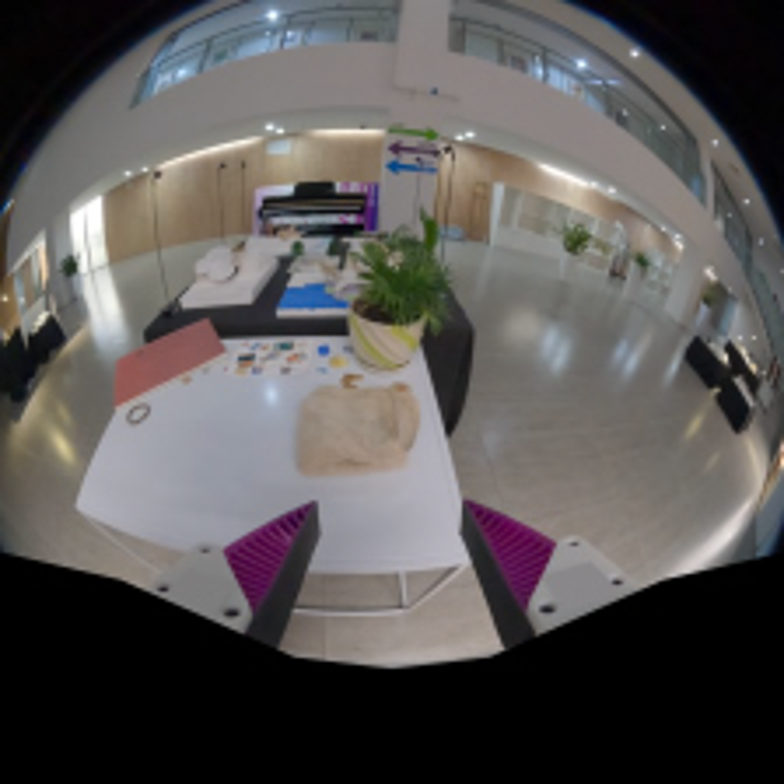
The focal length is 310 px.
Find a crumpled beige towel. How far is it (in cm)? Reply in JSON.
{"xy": [358, 428], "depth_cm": 56.6}
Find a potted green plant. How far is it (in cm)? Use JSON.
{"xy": [400, 288], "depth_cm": 59.5}
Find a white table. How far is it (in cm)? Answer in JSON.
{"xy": [246, 456], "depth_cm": 51.7}
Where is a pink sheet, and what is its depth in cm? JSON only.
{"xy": [166, 362], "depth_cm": 68.2}
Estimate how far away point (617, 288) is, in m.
5.012
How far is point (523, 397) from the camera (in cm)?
200.5
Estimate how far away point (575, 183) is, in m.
4.454
